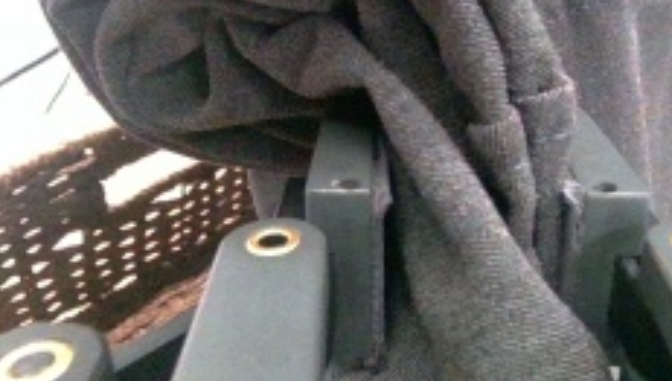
By my estimate, the surface at 429,292 is 8.4 cm from the camera.
When the surface at 74,45 and the surface at 327,303 are compared by camera distance, the farther is the surface at 74,45.
The actual distance between the surface at 74,45 and the surface at 7,94 is close to 39.6 cm.
Measured in 3D, the distance from the surface at 210,82 to the surface at 327,303 is 5.1 cm.
